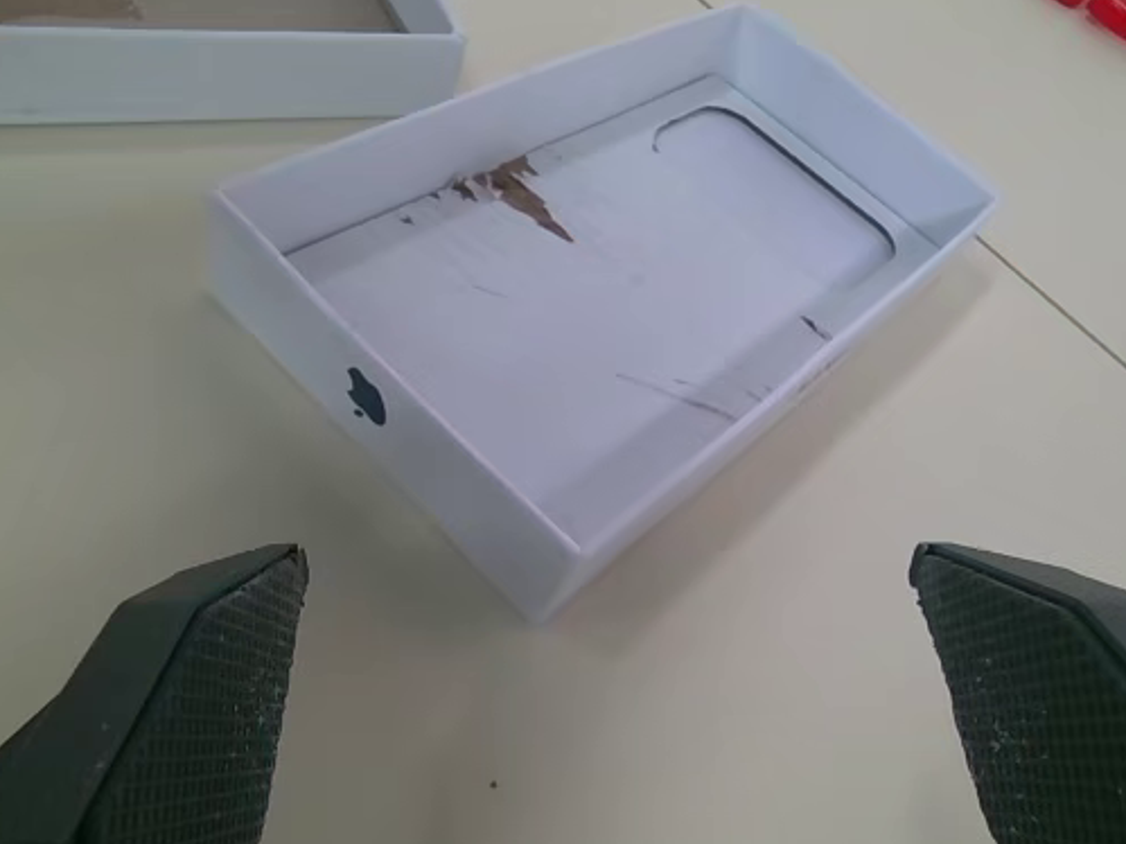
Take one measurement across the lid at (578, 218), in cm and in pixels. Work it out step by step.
True span: about 10.0 cm
Opposite edges: (467, 96), (763, 421)
Span in the image = sqrt((763 - 467)^2 + (421 - 96)^2) = 440 px
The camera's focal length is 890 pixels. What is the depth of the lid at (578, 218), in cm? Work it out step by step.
Distance from the camera = focal length * true span / span in the image = 890 * 10.0 / 440 = 20.2 cm
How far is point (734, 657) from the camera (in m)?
0.17
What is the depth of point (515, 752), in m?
0.15
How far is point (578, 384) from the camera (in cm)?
19.6
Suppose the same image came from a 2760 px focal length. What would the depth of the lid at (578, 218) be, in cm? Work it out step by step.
Distance from the camera = focal length * true span / span in the image = 2760 * 10.0 / 440 = 62.7 cm
